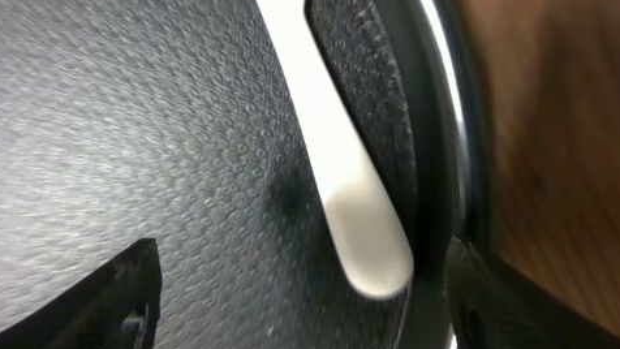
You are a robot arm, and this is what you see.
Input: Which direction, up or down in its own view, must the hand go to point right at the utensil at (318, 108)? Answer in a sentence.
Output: Shift up, then it points at the utensil at (318, 108).
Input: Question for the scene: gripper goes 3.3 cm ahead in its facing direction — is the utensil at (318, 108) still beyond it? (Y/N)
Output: Y
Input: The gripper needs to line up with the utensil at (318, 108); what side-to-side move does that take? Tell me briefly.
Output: Something like 0.5 cm right.
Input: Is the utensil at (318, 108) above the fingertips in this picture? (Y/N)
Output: Y.
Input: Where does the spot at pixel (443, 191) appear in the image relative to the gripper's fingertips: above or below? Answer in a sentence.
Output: In the image, the spot at pixel (443, 191) is above the gripper's fingertips.
